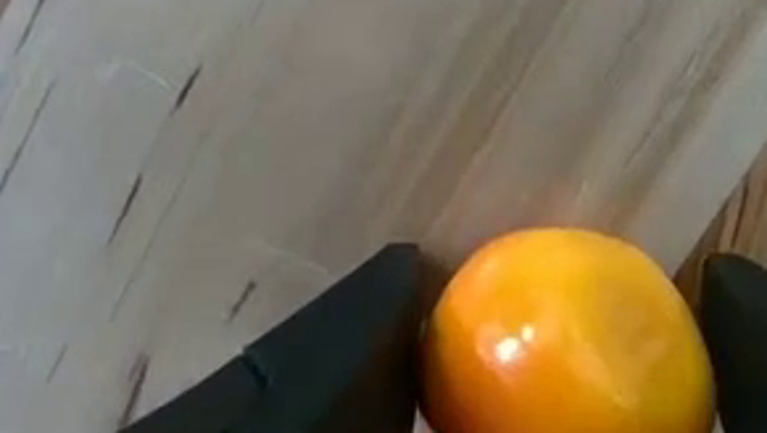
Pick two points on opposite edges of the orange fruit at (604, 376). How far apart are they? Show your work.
Real size ≈ 2.7 cm
Endpoints: (425, 376), (710, 376)
Size in pixels = 710 - 425 = 285 px
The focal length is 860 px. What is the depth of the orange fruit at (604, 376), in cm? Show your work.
Distance from the camera = focal length × real size / size in pixels = 860 × 2.7 / 285 = 8.1 cm
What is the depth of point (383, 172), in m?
0.094
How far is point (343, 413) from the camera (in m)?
0.070
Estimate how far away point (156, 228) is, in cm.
9.7
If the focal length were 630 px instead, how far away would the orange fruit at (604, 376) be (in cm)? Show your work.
Distance from the camera = focal length × real size / size in pixels = 630 × 2.7 / 285 = 6.0 cm
